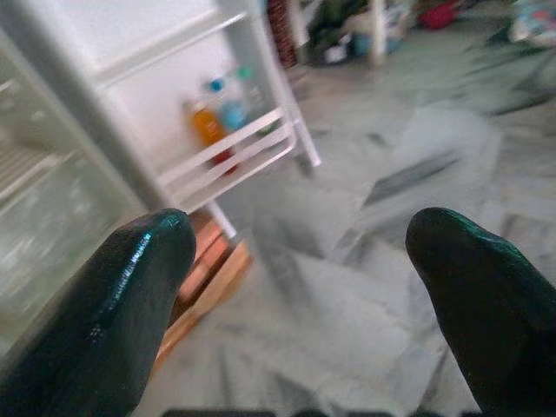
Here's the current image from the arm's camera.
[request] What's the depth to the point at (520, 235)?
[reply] about 88.4 cm
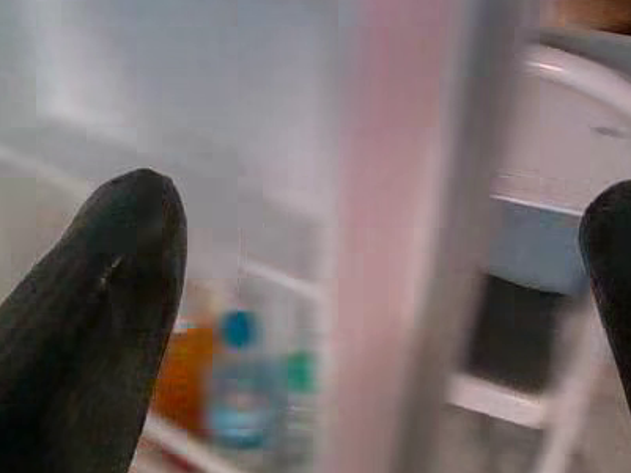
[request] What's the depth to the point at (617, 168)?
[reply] about 44.8 cm
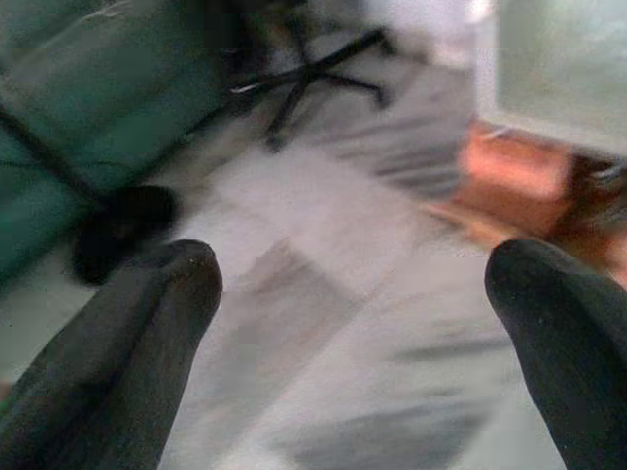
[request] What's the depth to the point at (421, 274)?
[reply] about 91.1 cm
